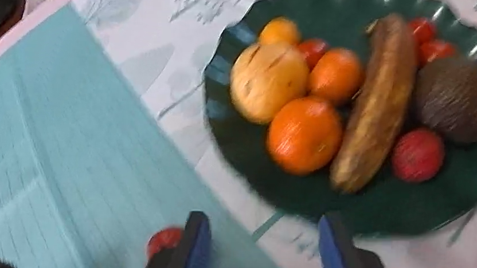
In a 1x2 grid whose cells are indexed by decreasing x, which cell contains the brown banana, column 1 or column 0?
Column 0.

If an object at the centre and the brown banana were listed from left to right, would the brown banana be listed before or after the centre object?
After.

